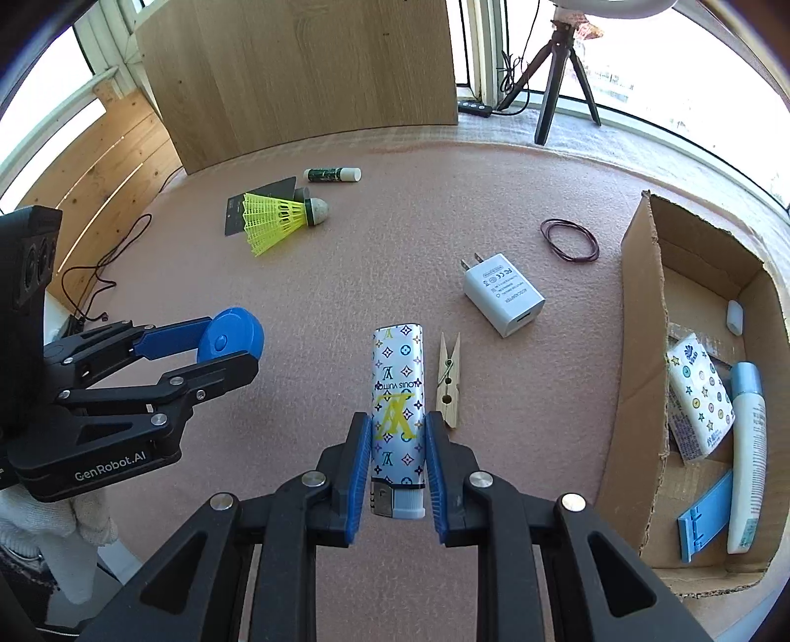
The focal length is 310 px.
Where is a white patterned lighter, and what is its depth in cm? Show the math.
Pixel: (399, 391)
Opposite edges: (373, 421), (424, 421)
Size in the image = 424 - 373 = 51 px
Physical size ~ 2.0 cm
Depth = focal length * physical size / size in the image = 310 * 2.0 / 51 = 12.2 cm
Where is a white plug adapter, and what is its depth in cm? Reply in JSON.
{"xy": [494, 286], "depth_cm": 18.4}
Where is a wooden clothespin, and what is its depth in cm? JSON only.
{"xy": [448, 364], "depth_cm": 18.0}
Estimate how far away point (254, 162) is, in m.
0.40
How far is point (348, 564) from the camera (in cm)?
14.4
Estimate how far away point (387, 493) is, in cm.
10.6
